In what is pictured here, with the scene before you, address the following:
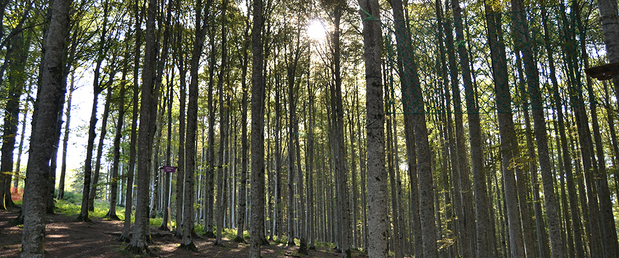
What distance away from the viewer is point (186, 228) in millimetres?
10078

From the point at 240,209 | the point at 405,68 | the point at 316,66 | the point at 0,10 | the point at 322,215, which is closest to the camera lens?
the point at 405,68

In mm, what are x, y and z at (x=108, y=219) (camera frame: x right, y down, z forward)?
(-8904, 4003, 14609)

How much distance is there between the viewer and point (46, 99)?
5176mm

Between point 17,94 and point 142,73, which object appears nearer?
point 142,73

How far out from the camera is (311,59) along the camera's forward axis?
16.8m

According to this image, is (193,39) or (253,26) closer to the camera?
(253,26)

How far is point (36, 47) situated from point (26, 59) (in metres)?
1.87

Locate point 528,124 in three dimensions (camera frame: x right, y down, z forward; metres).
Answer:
(8.25, -0.16, 12.46)

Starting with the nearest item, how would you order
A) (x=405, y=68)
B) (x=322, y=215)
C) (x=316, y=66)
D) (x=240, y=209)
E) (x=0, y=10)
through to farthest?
(x=405, y=68) < (x=0, y=10) < (x=240, y=209) < (x=316, y=66) < (x=322, y=215)

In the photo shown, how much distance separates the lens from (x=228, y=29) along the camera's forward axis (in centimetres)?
1404

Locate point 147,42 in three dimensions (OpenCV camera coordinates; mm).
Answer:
(-4369, -2319, 8906)

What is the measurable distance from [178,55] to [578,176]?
14.8 meters

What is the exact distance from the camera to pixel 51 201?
1299cm

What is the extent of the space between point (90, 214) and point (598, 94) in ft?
78.7

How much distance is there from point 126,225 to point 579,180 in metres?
17.2

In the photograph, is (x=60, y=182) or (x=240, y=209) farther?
(x=60, y=182)

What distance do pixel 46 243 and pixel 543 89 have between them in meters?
10.9

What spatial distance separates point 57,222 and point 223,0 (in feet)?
30.9

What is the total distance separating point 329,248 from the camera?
753 inches

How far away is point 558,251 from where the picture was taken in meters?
6.21

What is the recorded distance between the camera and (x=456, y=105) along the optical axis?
37.7ft

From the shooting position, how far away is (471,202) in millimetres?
12328
